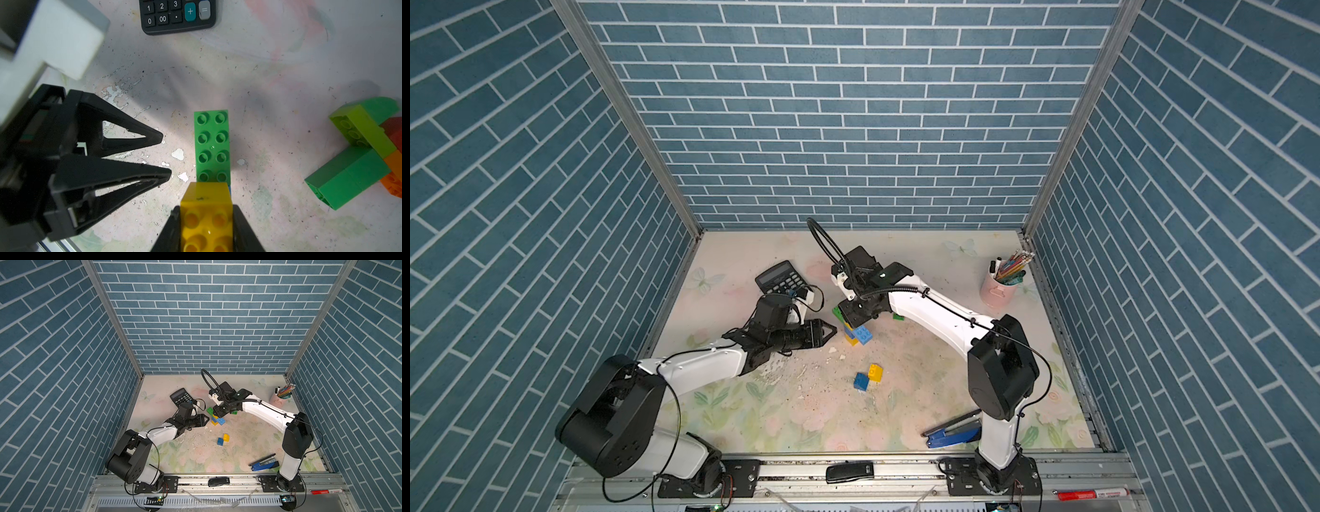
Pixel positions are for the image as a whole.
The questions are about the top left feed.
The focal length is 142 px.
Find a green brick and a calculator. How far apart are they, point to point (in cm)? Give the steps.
Green brick: pixel (211, 144), depth ≈ 12.7 cm
Calculator: pixel (178, 17), depth ≈ 21.9 cm
Gap across the image ≈ 18.0 cm
Depth gap = 21.9 - 12.7 = 9.2 cm
Distance = √(gap across the image² + depth gap²) = √(18.0² + 9.2²) = 20.2 cm
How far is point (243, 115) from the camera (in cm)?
22.3
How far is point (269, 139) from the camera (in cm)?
21.7
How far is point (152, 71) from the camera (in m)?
0.24
